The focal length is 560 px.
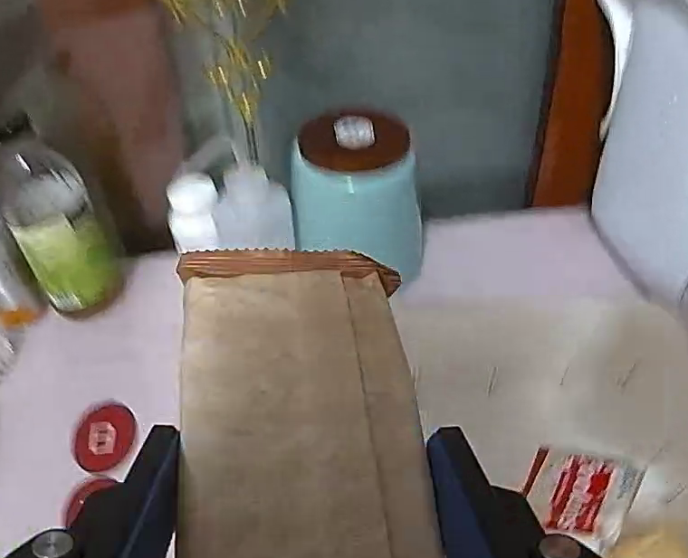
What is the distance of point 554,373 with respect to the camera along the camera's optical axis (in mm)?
399

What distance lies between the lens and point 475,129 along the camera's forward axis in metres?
0.539

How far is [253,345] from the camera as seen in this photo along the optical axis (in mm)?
129

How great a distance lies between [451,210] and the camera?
1.990ft

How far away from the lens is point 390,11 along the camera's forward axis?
1.442 ft

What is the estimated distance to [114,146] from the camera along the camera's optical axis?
480 mm

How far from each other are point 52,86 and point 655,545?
0.584 m

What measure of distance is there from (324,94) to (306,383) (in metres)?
0.411

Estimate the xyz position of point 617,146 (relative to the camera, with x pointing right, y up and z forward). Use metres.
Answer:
(0.247, 0.119, 0.448)

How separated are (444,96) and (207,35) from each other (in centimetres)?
22.5

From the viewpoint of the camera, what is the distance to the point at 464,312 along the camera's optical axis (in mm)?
354

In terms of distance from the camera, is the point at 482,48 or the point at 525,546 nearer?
the point at 525,546

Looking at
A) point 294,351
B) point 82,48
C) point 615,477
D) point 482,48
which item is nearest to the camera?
point 294,351

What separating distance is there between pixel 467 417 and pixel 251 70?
333 millimetres

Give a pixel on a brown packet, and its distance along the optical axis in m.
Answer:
(302, 501), 0.105 m

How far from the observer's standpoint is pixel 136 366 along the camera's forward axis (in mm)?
440

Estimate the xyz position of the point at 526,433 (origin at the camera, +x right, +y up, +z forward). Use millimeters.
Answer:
(135, -112, 383)

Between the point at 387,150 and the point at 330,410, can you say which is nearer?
the point at 330,410
